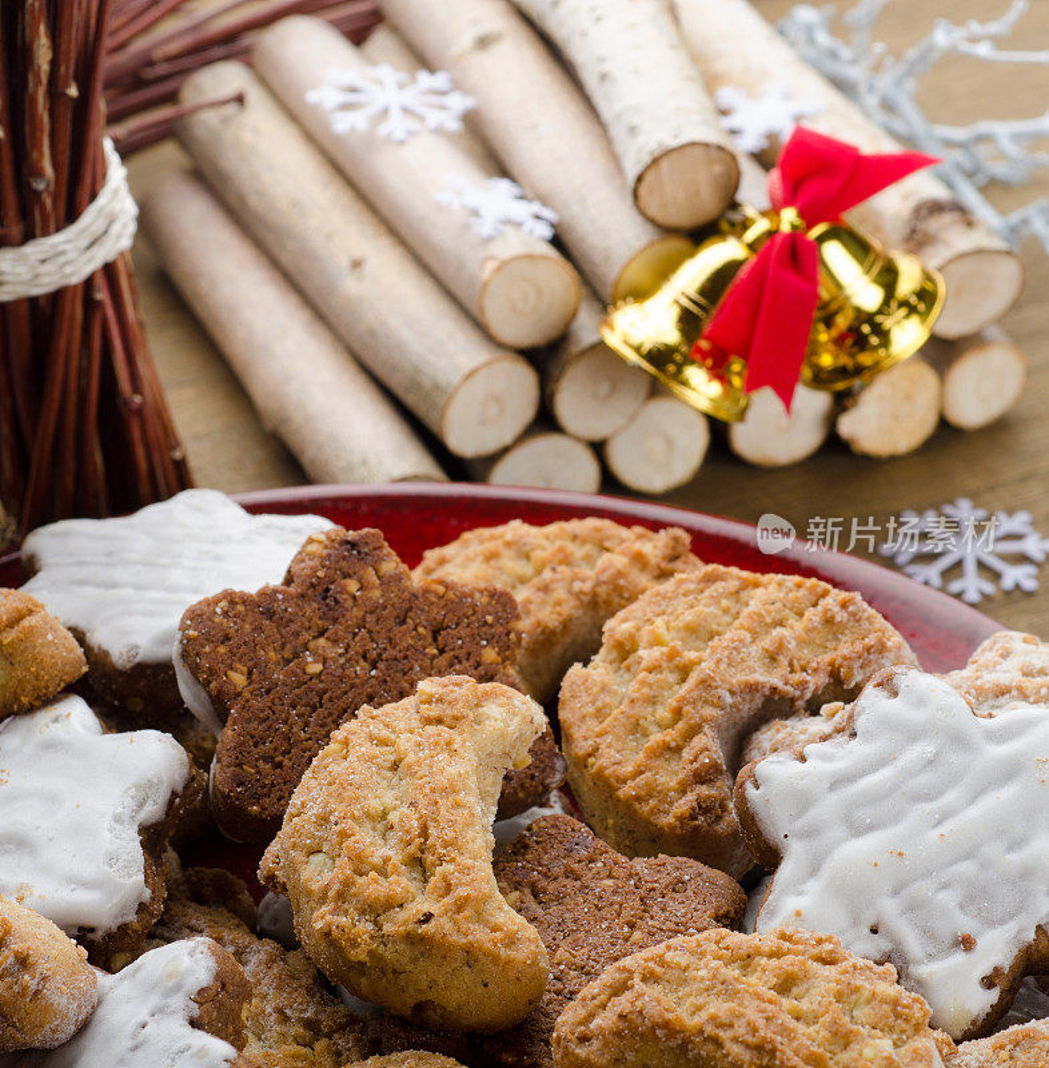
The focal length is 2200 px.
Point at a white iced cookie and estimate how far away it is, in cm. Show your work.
Pixel: (154, 578)
Endpoints: (58, 616), (319, 517)
Apparent size = sqrt((319 - 58)^2 + (616 - 517)^2) = 279 px
Physical size: about 4.7 cm
Depth = focal length * physical size / apparent size = 2200 * 4.7 / 279 = 37.1 cm
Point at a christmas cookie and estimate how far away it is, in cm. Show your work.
Pixel: (415, 859)
Endpoints: (418, 688), (421, 1021)
Apparent size = sqrt((421 - 418)^2 + (1021 - 688)^2) = 333 px
Physical size: about 4.7 cm
Depth = focal length * physical size / apparent size = 2200 * 4.7 / 333 = 31.1 cm
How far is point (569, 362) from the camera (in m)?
0.479
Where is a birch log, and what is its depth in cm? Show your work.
Pixel: (355, 267)
Endpoints: (187, 83), (513, 441)
Apparent size = sqrt((513 - 187)^2 + (441 - 83)^2) = 484 px
Physical size: about 11.0 cm
Depth = focal length * physical size / apparent size = 2200 * 11.0 / 484 = 50.0 cm
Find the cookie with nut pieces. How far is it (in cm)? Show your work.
Pixel: (327, 661)
Endpoints: (215, 757), (495, 589)
Apparent size = sqrt((495 - 215)^2 + (757 - 589)^2) = 327 px
Physical size: about 5.2 cm
Depth = focal length * physical size / apparent size = 2200 * 5.2 / 327 = 35.0 cm
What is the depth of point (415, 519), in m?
0.435
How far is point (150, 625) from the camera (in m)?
0.359
